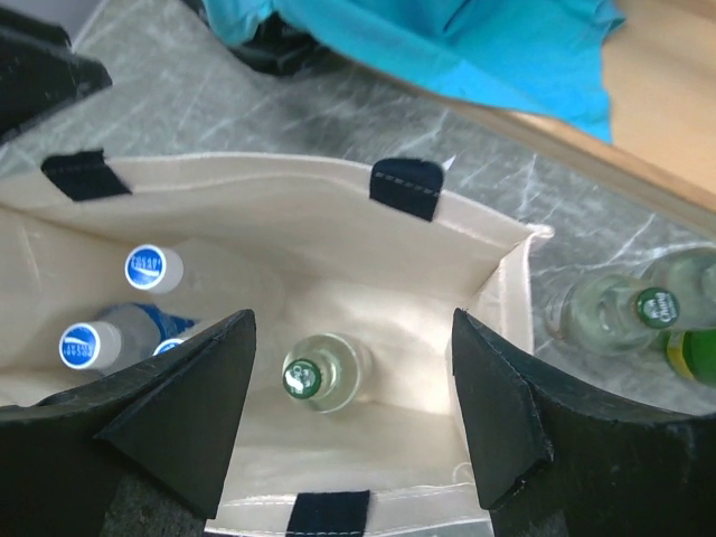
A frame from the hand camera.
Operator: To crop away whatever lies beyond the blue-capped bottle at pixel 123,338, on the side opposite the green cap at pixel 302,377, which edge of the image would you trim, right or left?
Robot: left
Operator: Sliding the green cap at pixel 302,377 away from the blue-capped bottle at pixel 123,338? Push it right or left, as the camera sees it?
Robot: right
